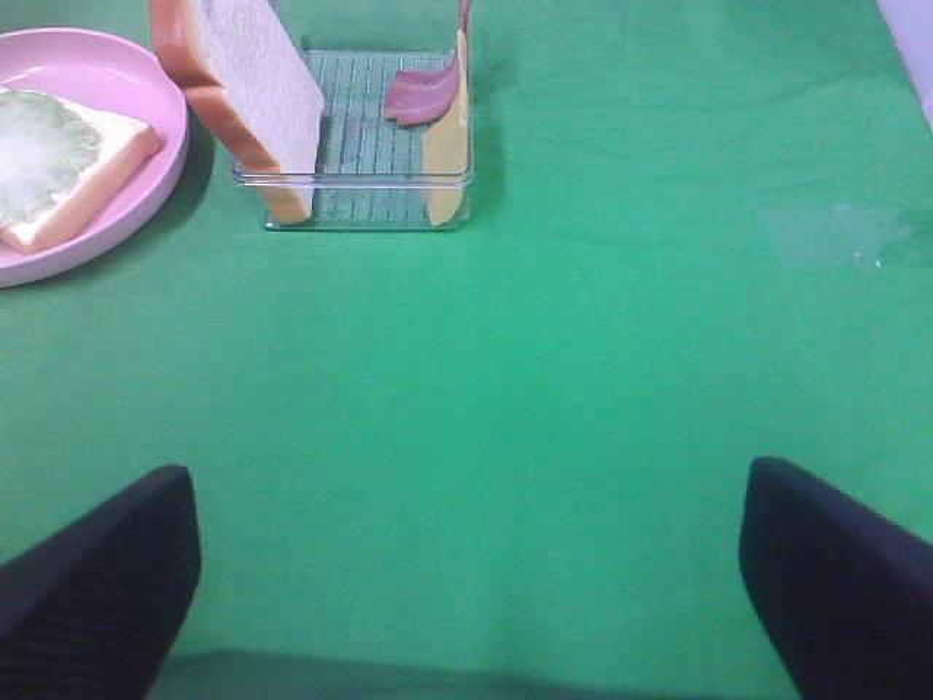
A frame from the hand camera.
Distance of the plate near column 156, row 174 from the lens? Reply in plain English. The distance from the camera to the plate near column 156, row 174 comes out to 17.3 in.
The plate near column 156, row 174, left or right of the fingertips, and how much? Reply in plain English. The left-right offset of the plate near column 156, row 174 with respect to the end effector is 7.0 in to the left.
